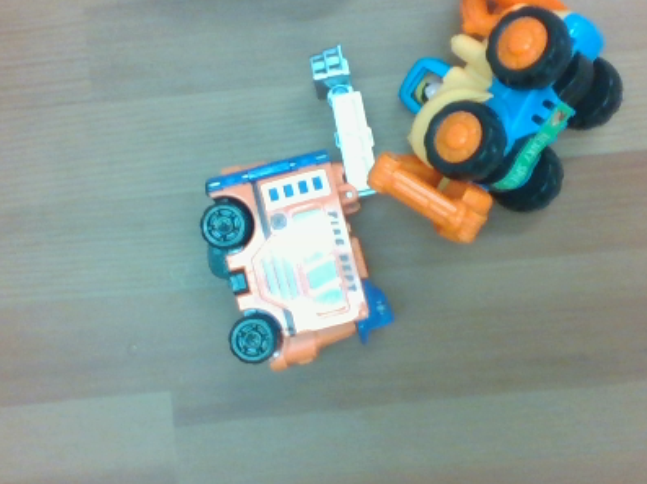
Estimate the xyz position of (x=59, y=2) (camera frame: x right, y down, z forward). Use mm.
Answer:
(-118, -107, 442)

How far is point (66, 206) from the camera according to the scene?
438mm

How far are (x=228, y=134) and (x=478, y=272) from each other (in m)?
0.126

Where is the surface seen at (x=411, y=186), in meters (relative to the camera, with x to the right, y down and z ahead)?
(0.035, -0.022, 0.391)

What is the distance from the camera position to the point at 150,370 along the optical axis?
0.436m

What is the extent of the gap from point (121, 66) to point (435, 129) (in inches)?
6.02

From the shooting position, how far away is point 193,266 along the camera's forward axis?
437 mm

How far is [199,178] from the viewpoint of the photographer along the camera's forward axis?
17.25 inches

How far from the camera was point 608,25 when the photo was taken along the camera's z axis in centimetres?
43.5

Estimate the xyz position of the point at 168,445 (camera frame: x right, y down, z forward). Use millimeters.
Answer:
(-68, 89, 434)

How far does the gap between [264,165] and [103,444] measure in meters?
0.143

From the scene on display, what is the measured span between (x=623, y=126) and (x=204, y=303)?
20.0cm

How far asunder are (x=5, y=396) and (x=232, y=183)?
142mm

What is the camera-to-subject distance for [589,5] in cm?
43.6

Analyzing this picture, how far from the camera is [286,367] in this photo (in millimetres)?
401

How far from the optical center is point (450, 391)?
43.3cm

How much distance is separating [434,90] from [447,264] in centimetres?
7.7

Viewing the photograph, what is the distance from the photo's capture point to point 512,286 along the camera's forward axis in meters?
0.434
